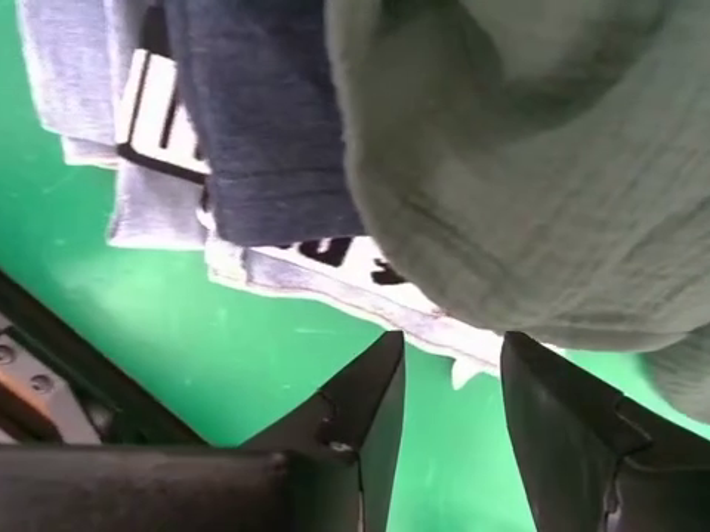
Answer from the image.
- Estimate the camera's range to pixel 104,22.
- 153 millimetres
- How far does pixel 333,83 lie from the point of view of this shot?
- 125 millimetres
- In this picture, how far from the camera is pixel 99,305?
- 242 millimetres
- How far would I have to move to get from pixel 352,173 to pixel 333,83 in a straight line?
- 24 millimetres
- depth from camera for pixel 352,173
- 128 millimetres
- Can you tell me which is farther away, pixel 17,250 or pixel 552,169?
- pixel 17,250
- Estimate how far from the lens pixel 27,259 is.
- 238 millimetres
